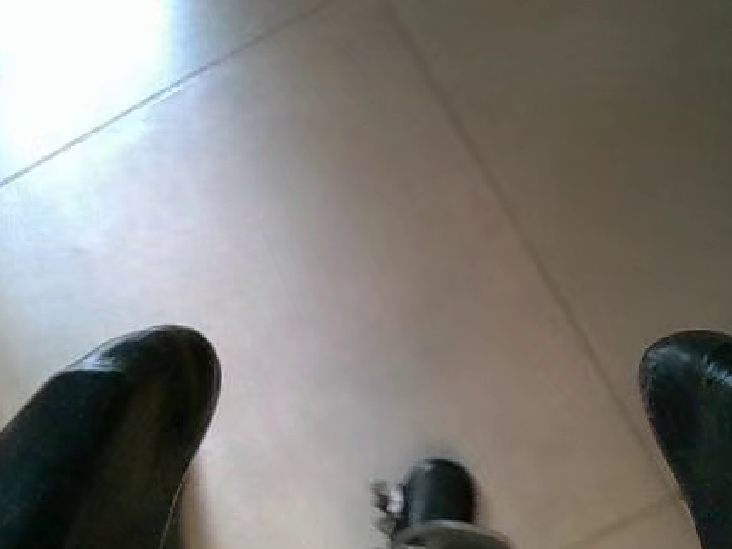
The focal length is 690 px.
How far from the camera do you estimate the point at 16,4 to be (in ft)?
2.433

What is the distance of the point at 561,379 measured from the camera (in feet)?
2.038

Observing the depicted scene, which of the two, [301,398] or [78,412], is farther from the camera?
[301,398]

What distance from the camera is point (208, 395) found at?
4.01 inches

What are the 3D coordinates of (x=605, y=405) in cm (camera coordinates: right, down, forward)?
(21.8, 11.9, 61.4)

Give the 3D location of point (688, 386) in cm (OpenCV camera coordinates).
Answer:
(4.2, 1.5, 8.8)

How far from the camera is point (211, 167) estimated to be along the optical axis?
27.01 inches

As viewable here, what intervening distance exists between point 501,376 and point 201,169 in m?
0.358

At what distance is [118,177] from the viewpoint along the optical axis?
0.698 m

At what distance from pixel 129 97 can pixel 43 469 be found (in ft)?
2.330

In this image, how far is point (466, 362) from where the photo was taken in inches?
24.92

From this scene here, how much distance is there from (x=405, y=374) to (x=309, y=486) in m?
0.138

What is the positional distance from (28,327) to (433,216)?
1.392 feet

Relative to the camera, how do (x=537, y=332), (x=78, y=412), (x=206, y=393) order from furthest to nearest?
(x=537, y=332), (x=206, y=393), (x=78, y=412)

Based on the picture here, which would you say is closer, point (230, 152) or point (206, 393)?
point (206, 393)

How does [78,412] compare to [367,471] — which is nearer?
[78,412]

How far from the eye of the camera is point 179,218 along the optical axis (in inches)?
26.88

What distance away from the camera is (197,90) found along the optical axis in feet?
2.295

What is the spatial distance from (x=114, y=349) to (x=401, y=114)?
61.1 cm

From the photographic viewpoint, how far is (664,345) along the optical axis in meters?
0.097

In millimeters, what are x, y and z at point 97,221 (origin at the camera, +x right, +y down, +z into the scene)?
(-273, -54, 694)

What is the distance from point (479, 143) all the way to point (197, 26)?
12.50 inches

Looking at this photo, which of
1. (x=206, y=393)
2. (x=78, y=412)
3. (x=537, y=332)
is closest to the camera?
(x=78, y=412)
